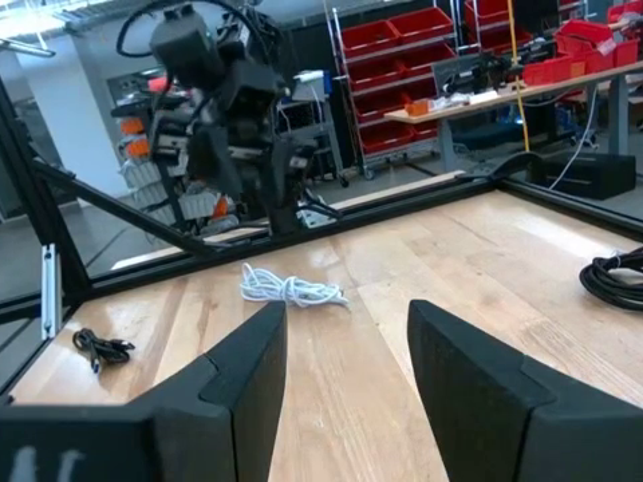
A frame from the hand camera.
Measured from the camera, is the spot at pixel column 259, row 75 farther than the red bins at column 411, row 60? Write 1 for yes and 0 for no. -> 0
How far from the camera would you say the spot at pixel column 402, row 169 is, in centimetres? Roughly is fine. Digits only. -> 379
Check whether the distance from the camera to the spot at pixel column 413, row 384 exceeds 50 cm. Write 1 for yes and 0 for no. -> 0
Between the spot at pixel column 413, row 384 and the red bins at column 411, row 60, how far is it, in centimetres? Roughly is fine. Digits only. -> 375
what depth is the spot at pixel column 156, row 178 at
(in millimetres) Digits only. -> 2420
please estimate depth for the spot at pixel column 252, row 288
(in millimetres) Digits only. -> 541
